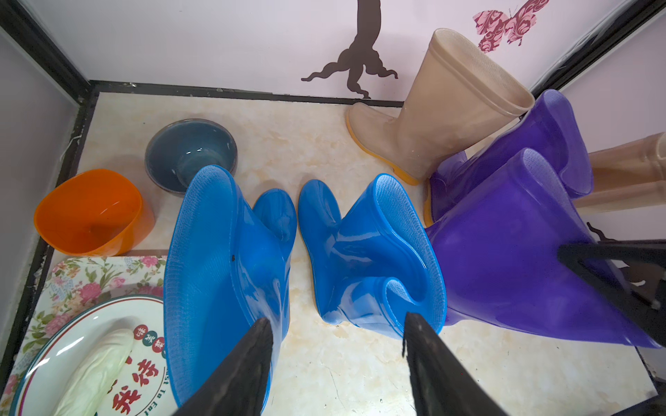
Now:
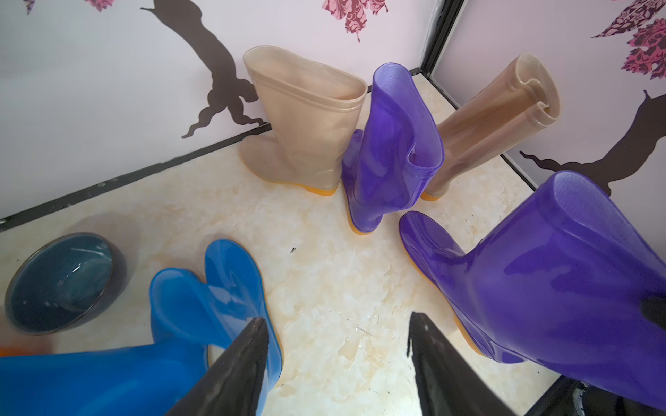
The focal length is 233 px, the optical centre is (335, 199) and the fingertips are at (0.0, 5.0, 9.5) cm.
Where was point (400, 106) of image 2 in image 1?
[559, 130]
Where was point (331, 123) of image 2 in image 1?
[480, 120]
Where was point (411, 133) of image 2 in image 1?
[564, 156]
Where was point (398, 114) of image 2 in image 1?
[552, 136]
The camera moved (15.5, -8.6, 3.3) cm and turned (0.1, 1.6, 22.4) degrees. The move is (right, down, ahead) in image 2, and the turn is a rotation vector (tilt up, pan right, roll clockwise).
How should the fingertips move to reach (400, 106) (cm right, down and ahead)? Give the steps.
In image 1: (559, 130)
Lens distortion: small
Without the rotation = (559, 130) rotated by (-0.1, -1.6, -22.4) degrees = (505, 55)
Parallax in x = 505 - 400 = 105 px
Pixels from centre = 505 - 335 = 170 px
Depth = (focal length × move right - pixels from centre × move ahead) / parallax = (233 × 15.5 - 170 × 3.3) / 105 = (3611.5 - 561) / 105 = 3050.5 / 105 = 29.1 cm
Right of the camera ≈ 8.1 cm
Down from the camera ≈ -10.8 cm
From the fingertips = (right, down, depth) - fingertips = (8.1, -10.8, 29.1) - (0.0, 5.0, 9.5) = (8.1, -15.8, 19.6) cm
Is that point where the fingertips would close? no
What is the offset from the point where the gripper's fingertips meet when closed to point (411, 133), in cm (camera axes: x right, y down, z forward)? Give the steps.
In image 1: (564, 156)
Lens distortion: small
Without the rotation = (564, 156) rotated by (-0.1, -1.6, -22.4) degrees = (519, 77)
Parallax in x = 519 - 411 = 108 px
Pixels from centre = 519 - 335 = 184 px
Depth = (focal length × move right - pixels from centre × move ahead) / parallax = (233 × 15.5 - 184 × 3.3) / 108 = (3611.5 - 607.2) / 108 = 3004.3 / 108 = 27.8 cm
Right of the camera ≈ 9.1 cm
Down from the camera ≈ -7.3 cm
From the fingertips = (right, down, depth) - fingertips = (9.1, -7.3, 27.8) - (0.0, 5.0, 9.5) = (9.1, -12.3, 18.3) cm
Is that point where the fingertips would close? no
